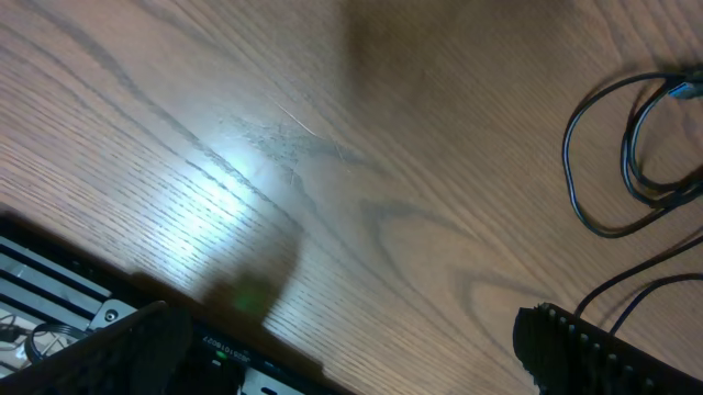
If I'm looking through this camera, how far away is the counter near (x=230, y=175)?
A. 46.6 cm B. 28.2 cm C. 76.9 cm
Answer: B.
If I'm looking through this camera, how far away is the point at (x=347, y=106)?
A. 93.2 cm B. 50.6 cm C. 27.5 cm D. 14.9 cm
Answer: C.
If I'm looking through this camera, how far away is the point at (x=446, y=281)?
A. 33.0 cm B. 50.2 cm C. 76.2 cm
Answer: A.
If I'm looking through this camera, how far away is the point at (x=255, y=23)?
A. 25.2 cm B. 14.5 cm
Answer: A.
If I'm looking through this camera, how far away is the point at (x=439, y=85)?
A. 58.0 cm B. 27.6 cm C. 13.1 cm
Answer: B.
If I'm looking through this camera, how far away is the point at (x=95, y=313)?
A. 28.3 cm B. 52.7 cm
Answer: A.
